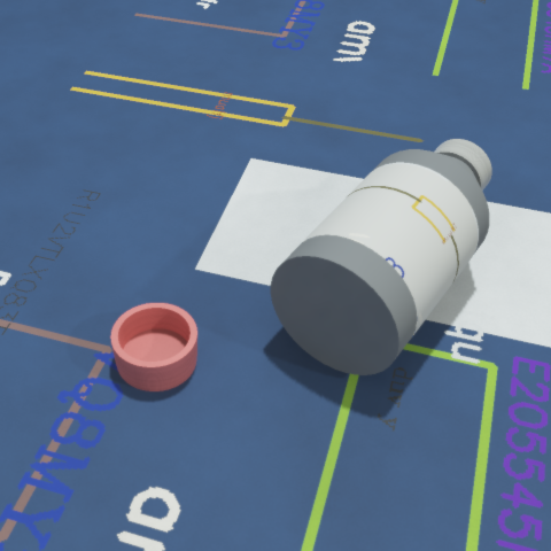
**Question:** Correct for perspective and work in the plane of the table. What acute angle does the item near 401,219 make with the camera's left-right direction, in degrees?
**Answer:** 56

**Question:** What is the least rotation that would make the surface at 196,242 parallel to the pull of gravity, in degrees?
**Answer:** 90

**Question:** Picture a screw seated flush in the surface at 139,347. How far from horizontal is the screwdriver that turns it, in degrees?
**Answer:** 90

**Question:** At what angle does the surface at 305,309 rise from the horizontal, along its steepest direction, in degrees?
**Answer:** 90

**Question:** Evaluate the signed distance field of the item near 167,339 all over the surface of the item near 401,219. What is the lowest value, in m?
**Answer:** 0.034

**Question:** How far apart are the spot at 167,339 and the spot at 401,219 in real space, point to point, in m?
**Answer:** 0.112

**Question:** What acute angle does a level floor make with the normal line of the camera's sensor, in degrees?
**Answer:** 44

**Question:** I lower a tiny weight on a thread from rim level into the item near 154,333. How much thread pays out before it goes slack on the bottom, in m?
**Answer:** 0.013

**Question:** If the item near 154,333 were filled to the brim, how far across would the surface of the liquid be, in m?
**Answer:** 0.030

